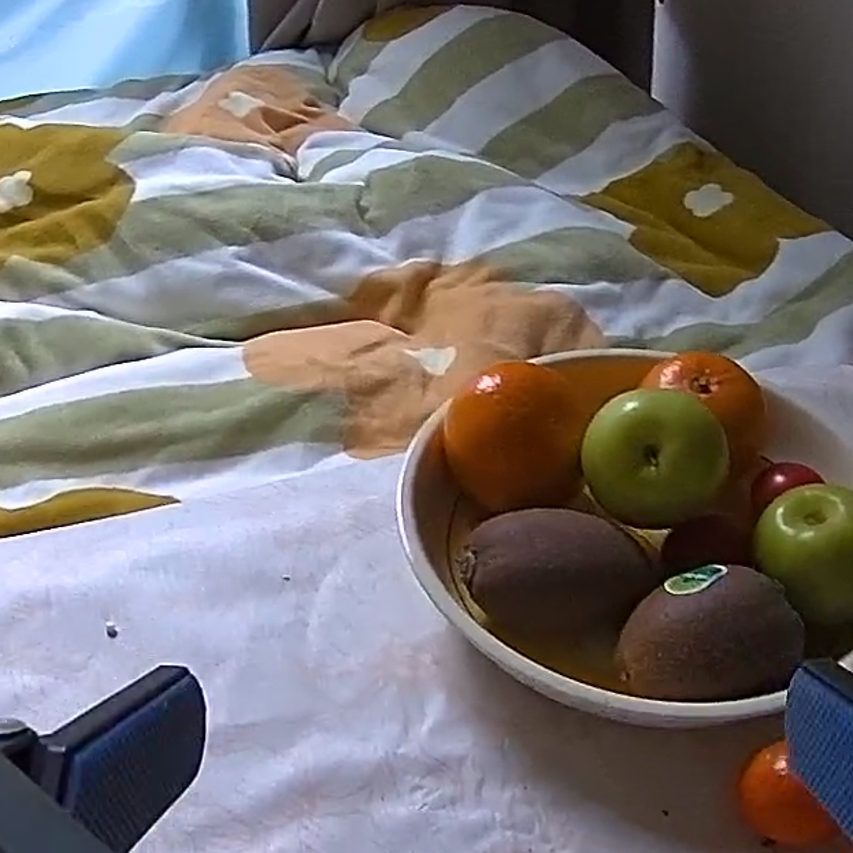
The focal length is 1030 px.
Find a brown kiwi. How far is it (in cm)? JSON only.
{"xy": [719, 630], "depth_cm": 32.4}
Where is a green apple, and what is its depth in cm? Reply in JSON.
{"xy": [651, 451], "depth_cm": 36.2}
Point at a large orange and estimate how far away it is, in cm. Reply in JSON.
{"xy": [514, 426], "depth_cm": 38.7}
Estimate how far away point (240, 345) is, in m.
0.785
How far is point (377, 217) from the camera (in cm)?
92.6
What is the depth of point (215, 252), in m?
0.858
